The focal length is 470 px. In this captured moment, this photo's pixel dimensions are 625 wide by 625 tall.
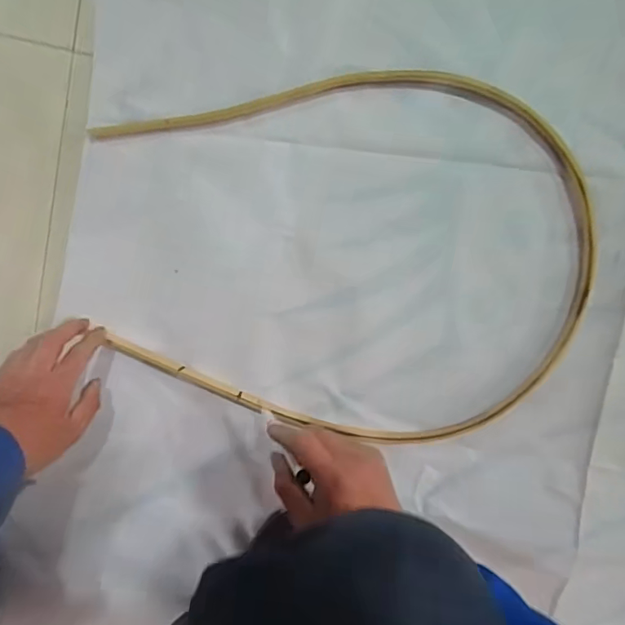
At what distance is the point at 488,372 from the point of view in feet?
1.700

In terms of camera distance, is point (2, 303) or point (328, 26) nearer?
point (328, 26)

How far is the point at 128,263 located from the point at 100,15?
0.266 meters

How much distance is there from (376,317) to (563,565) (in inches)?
13.59

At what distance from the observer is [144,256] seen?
55.1 cm

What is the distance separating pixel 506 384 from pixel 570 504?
0.514ft

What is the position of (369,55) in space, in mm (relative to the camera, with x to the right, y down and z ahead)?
(62, -278, 513)

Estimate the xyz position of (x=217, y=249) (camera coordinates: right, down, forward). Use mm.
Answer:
(-109, -73, 543)

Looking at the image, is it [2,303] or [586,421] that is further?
[2,303]

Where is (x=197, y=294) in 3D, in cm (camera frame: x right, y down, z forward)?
(-13.4, -2.0, 55.1)

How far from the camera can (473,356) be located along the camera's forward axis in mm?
520

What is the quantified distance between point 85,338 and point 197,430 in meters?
0.173

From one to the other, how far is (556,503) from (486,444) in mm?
104

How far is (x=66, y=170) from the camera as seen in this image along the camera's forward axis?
0.551m

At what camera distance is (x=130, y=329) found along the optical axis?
559 mm

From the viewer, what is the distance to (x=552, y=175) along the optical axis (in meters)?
0.479

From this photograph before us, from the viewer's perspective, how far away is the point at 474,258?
51.2cm

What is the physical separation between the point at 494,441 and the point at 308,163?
1.218 feet

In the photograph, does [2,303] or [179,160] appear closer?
[179,160]

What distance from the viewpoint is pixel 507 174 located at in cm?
48.6

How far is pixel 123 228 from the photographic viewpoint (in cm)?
55.0
